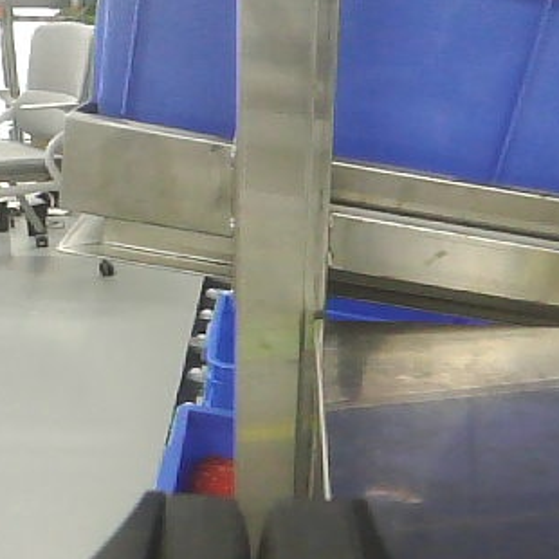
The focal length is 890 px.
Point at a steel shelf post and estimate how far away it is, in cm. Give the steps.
Location: (287, 170)
Edges: (235, 245), (327, 247)
Size in the image = sqrt((327 - 235)^2 + (247 - 245)^2) = 92 px
Real size ≈ 6.3 cm
Distance = focal length * real size / size in the image = 890 * 6.3 / 92 = 60.9 cm
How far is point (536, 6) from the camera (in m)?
0.646
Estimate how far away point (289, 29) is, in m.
0.555
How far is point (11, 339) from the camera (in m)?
2.465
